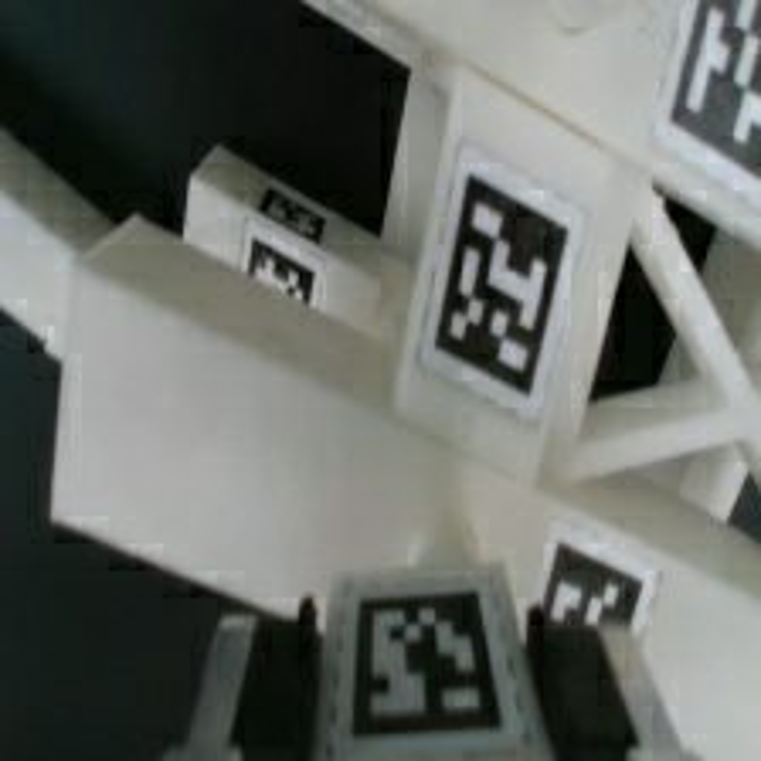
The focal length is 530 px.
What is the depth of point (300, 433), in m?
0.10
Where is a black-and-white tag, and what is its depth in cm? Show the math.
Pixel: (507, 242)
Edges: (437, 269), (563, 297)
Span in the image = √((563 − 437)² + (297 − 269)²) = 129 px
Actual span ≈ 2.4 cm
Distance = focal length × actual span ÷ span in the image = 530 × 2.4 ÷ 129 = 9.9 cm
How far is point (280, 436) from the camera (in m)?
0.10
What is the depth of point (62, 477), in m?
0.10
